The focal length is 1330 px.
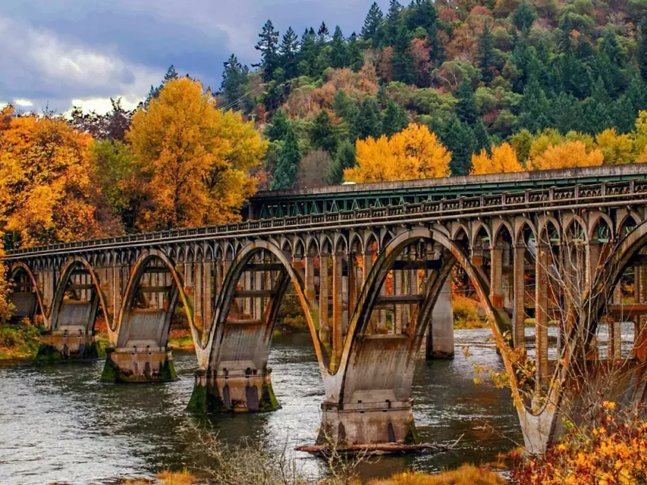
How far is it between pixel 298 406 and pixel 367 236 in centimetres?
1454

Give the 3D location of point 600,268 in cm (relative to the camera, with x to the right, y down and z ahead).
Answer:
(786, 74, 3769)

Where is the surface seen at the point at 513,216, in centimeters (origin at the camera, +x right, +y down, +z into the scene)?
(598, -83, 4186)

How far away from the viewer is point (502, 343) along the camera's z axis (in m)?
40.7

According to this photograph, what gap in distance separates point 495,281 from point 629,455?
1826cm

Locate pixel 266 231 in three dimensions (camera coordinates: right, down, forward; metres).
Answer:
(-2.63, -0.51, 61.33)

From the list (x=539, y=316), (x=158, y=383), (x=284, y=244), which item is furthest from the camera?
(x=158, y=383)

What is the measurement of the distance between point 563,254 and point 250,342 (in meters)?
27.6

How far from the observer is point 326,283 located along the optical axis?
179 ft

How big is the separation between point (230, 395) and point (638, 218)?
31.8m

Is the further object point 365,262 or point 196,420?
point 196,420

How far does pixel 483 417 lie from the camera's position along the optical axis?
58.0m

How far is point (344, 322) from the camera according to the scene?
5338cm

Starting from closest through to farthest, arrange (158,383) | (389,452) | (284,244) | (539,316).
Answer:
(539,316) → (389,452) → (284,244) → (158,383)

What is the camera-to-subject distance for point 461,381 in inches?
2889

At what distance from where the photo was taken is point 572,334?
133 ft

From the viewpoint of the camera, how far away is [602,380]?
3891 cm

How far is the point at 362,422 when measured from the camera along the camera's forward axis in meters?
51.3

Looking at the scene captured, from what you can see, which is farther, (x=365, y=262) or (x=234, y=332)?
(x=234, y=332)

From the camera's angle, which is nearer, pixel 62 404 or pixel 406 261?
pixel 406 261

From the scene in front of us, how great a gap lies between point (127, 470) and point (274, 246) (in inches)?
604

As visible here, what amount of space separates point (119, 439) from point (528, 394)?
901 inches

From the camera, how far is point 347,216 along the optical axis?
5376 cm
